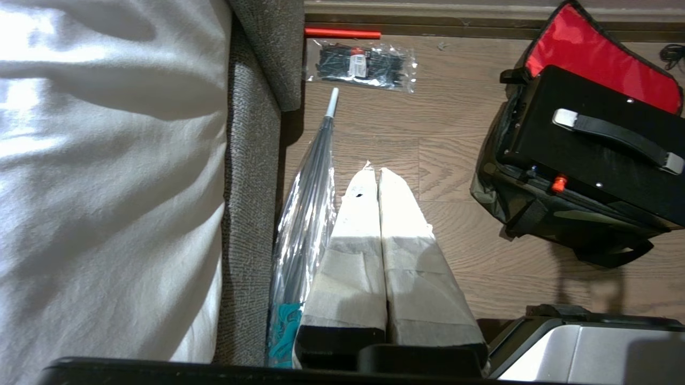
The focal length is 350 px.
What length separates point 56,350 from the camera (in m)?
0.157

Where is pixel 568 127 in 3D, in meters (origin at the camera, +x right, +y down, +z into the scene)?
(0.359, -0.110, 0.536)

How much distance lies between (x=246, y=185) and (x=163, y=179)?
17.3 centimetres

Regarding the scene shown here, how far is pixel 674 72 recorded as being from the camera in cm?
72.1

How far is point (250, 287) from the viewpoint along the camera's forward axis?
433 mm

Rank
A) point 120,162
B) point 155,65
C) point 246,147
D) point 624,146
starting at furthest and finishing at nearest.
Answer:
point 624,146 → point 246,147 → point 155,65 → point 120,162

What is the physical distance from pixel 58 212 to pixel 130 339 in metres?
0.089

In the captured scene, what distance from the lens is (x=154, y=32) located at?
22.9cm

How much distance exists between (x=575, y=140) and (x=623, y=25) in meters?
0.369

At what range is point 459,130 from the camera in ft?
2.333

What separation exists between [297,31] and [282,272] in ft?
1.293

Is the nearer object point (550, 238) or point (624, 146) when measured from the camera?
point (624, 146)

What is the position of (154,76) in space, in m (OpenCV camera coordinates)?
(-0.120, -0.079, 0.223)

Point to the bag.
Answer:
(540,213)

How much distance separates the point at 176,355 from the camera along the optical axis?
25.1 centimetres

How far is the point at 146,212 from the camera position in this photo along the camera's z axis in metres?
0.219

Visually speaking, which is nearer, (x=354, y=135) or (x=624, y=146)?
(x=624, y=146)

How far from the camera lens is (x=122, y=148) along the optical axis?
7.66 inches
